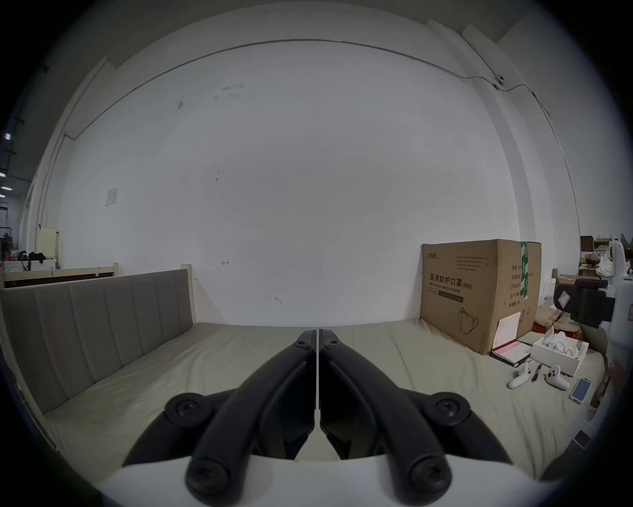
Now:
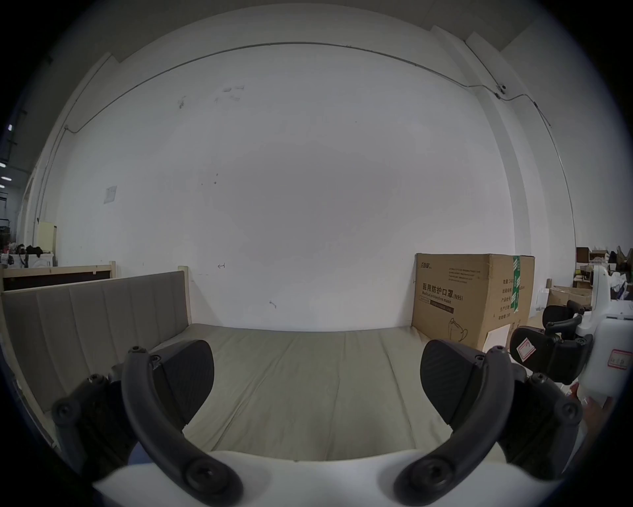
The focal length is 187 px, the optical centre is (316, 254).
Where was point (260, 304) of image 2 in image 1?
[266, 300]
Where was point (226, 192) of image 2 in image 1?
[228, 189]
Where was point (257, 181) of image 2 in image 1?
[259, 176]
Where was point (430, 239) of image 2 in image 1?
[436, 230]
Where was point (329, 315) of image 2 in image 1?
[336, 309]
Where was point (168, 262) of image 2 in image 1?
[171, 261]
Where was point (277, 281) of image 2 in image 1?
[282, 276]
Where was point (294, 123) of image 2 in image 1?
[294, 118]
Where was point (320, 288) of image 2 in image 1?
[326, 282]
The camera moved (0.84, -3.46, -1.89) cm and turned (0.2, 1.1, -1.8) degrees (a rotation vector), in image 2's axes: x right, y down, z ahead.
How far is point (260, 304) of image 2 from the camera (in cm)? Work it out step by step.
Match in image 1: (266, 300)
Lens distortion: small
With the camera's turn undone = (266, 300) rotated by (-0.2, -1.1, 1.8) degrees = (261, 299)
Disparity in y = 299 − 304 = -5 px, too small to triangulate
Estimated depth ≈ 108.6 cm
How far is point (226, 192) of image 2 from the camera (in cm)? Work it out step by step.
Match in image 1: (228, 189)
Lens distortion: too large to triangulate
Estimated depth ≈ 107.4 cm
